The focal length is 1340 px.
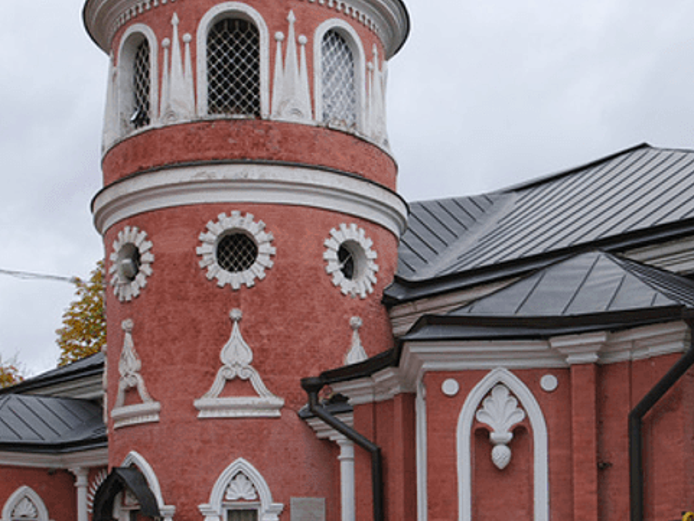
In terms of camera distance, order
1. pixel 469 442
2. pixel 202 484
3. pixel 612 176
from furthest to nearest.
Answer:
pixel 612 176 → pixel 202 484 → pixel 469 442

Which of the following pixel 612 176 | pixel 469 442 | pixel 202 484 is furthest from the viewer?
pixel 612 176

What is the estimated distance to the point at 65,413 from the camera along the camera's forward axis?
25.8 m

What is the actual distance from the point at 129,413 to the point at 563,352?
793 centimetres

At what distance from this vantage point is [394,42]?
71.9 feet

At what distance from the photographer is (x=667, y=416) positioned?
13.5 m

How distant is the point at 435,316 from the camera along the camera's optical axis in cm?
1445

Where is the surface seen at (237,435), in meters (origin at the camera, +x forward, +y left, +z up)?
(18.93, 1.54, -2.45)

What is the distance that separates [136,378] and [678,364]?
9062 mm

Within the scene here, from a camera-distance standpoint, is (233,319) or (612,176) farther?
(612,176)

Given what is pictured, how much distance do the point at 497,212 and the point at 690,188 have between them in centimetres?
523

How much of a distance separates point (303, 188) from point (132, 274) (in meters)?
2.98

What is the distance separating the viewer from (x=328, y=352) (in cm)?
1957

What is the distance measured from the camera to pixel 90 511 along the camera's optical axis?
23.9 m

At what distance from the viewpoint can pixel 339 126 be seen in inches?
789

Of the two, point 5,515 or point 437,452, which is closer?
point 437,452

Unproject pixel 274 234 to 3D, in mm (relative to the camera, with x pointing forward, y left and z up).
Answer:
(19315, 1042, 378)

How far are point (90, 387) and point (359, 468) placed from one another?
1091cm

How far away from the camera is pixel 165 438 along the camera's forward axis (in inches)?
754

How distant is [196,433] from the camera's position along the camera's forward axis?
19.0 meters

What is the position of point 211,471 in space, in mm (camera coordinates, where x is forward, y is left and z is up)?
(18843, 1896, -2939)

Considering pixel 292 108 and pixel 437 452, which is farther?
pixel 292 108

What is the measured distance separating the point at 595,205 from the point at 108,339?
8089mm
